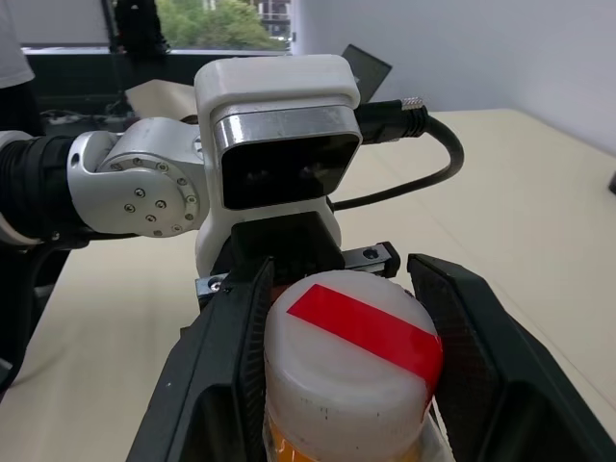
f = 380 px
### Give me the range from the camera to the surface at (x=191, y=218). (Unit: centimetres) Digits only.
22.3

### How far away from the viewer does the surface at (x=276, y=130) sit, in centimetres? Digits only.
10.2

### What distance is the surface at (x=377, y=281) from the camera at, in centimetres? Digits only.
9.1

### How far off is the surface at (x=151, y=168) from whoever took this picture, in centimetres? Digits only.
20.1

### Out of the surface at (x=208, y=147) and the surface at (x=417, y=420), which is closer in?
surface at (x=417, y=420)

